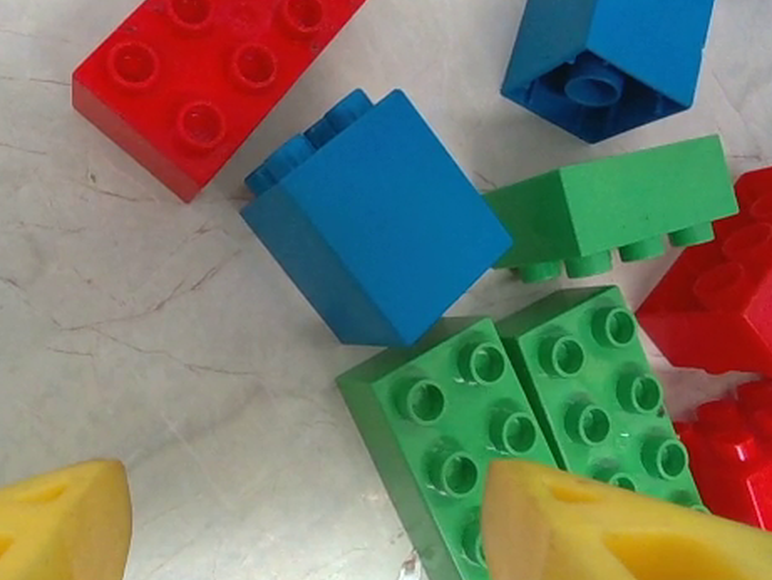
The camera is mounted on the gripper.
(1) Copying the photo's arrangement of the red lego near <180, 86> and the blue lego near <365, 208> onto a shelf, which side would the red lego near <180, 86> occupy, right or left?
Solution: left
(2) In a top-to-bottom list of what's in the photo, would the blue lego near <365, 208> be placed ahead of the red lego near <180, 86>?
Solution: no
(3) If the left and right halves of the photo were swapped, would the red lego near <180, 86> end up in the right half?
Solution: yes
